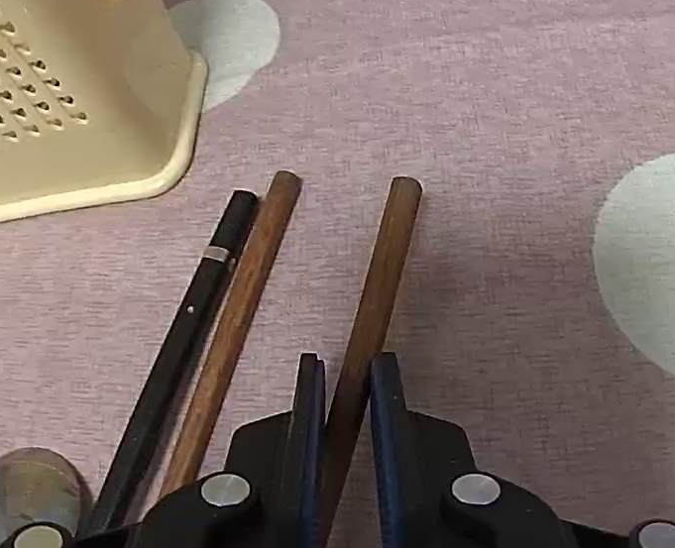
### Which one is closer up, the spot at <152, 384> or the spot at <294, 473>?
spot at <294, 473>

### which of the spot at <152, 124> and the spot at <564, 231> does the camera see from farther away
spot at <152, 124>

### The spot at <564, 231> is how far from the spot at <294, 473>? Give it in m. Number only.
0.096

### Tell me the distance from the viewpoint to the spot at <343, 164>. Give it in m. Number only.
0.174

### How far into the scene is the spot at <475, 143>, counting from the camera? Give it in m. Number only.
0.166

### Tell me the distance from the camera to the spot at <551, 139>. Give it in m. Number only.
0.161

